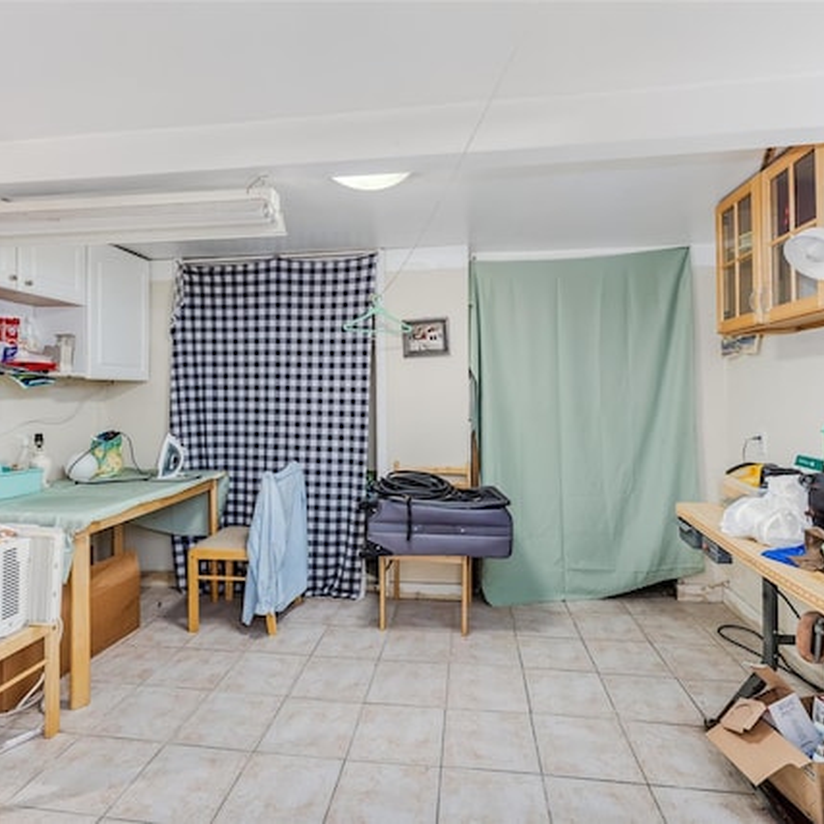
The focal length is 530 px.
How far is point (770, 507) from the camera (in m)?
1.694
